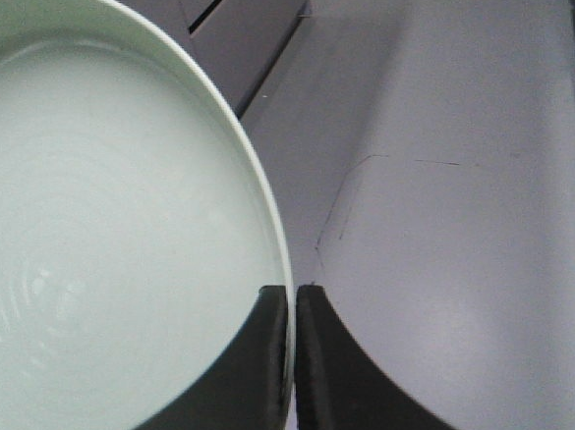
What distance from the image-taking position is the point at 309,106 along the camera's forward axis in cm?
202.4

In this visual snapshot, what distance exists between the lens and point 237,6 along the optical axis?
73.89 inches

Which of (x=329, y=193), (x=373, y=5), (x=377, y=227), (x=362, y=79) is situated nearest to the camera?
(x=377, y=227)

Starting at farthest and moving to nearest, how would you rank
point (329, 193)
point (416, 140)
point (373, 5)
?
1. point (373, 5)
2. point (416, 140)
3. point (329, 193)

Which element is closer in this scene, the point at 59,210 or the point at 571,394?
the point at 59,210

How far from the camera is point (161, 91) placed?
17.3 cm

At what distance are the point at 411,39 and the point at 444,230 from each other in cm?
122.7

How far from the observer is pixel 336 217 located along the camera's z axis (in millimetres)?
1544

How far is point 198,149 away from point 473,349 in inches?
45.27

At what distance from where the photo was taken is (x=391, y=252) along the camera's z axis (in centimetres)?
140.6

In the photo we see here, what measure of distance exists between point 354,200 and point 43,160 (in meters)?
1.435

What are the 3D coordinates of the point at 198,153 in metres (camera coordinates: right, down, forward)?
(-0.031, -0.022, 0.170)

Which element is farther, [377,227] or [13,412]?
[377,227]

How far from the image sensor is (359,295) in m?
1.321

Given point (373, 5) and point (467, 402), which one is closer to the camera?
point (467, 402)

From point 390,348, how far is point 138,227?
112.0 centimetres

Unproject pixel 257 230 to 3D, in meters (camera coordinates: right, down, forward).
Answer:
(-0.010, 0.005, 0.163)

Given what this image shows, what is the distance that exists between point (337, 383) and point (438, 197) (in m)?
1.526

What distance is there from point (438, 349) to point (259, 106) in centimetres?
129.4

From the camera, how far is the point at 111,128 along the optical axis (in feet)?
0.583

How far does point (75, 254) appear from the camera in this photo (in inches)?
6.97

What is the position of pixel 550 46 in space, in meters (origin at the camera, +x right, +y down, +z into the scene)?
(1.108, -0.711, 2.035)

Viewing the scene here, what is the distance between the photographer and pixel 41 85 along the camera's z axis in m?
0.183
